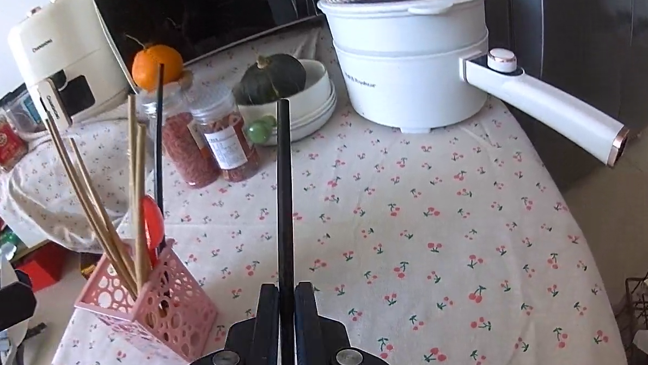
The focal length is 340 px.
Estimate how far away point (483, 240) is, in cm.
28.0
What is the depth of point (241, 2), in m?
0.522
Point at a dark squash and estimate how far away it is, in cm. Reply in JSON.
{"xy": [278, 76], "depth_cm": 44.7}
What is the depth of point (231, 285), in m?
0.335
